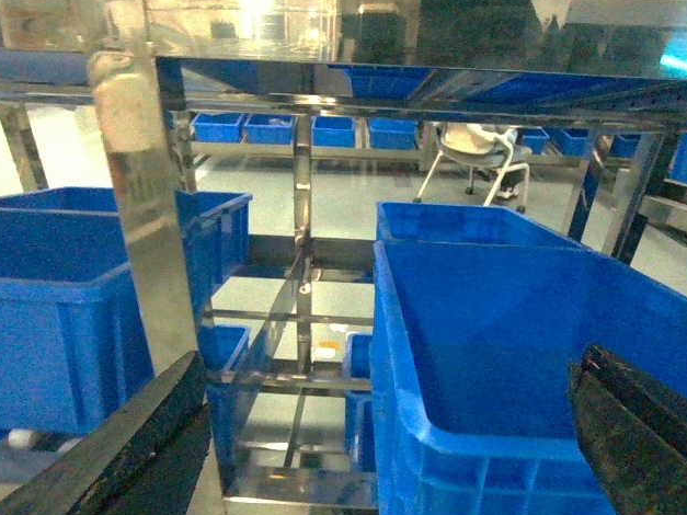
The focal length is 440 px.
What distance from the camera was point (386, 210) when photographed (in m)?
1.07

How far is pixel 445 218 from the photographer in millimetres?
1082

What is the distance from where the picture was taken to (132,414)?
78mm

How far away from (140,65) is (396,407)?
9.65 inches

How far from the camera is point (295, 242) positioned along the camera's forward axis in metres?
1.11

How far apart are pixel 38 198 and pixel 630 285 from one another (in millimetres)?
1148

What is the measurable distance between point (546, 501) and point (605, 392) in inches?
7.61

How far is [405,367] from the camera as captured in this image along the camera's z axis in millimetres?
298

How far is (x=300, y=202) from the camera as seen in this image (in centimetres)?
105.5

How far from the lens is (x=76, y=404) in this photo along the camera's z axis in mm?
443

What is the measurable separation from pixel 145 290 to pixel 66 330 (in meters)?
0.18

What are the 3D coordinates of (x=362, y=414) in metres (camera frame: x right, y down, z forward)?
(0.038, 0.326, 0.906)

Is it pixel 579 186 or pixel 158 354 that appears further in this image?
pixel 579 186

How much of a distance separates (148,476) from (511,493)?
0.699 ft

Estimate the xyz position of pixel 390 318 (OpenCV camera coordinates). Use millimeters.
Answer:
(40, 52, 376)

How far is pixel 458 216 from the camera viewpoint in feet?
3.55

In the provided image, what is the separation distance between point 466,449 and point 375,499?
0.774 ft

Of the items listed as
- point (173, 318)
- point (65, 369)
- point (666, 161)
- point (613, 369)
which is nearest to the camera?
point (613, 369)

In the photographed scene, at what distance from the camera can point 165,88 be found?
0.818 feet

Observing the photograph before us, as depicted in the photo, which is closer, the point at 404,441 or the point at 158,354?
the point at 404,441

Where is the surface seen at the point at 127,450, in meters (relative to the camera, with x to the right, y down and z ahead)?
(-0.036, 0.032, 0.073)

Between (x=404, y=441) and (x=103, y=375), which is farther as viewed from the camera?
(x=103, y=375)

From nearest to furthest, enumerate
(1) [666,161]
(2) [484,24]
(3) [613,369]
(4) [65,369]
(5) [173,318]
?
(3) [613,369], (2) [484,24], (5) [173,318], (4) [65,369], (1) [666,161]
